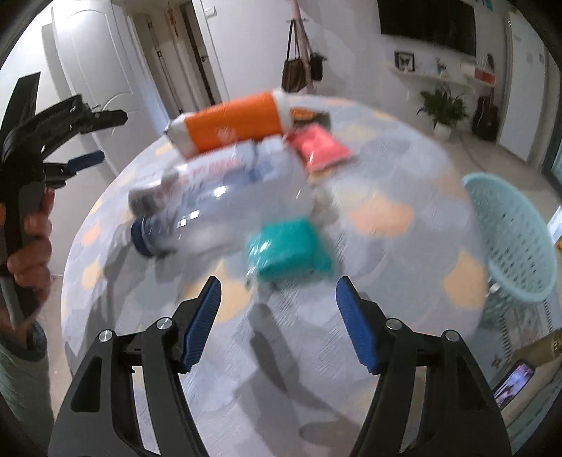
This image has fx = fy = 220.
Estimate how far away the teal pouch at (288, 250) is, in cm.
14.7
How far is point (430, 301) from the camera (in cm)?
11.5
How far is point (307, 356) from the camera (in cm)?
11.5
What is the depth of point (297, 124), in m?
0.242
